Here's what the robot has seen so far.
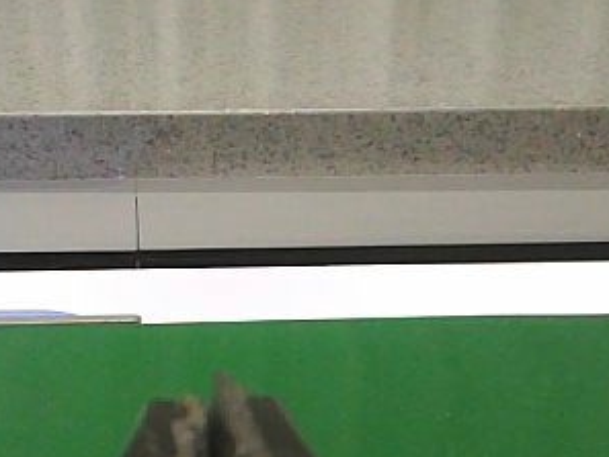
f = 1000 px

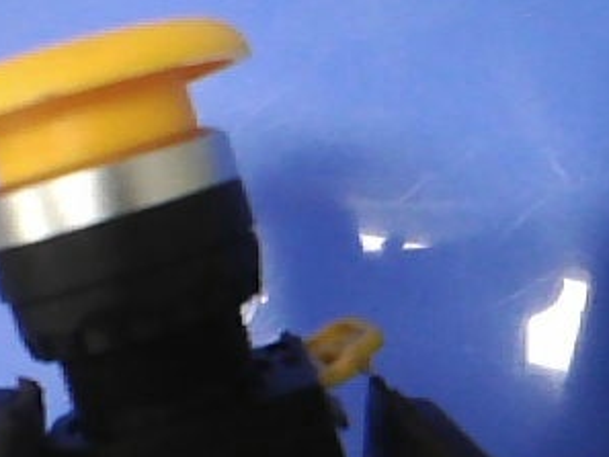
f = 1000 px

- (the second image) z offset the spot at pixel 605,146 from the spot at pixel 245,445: 7.8 centimeters
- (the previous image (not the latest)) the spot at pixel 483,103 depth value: 56.8 centimeters
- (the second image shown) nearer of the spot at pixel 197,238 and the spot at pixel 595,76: the spot at pixel 197,238
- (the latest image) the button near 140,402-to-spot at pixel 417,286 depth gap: 8.1 centimeters
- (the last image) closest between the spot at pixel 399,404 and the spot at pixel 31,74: the spot at pixel 31,74
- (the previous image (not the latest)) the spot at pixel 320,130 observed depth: 55.9 centimeters
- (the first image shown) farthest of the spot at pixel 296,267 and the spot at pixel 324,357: the spot at pixel 296,267
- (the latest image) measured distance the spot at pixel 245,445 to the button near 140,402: 1.2 centimeters
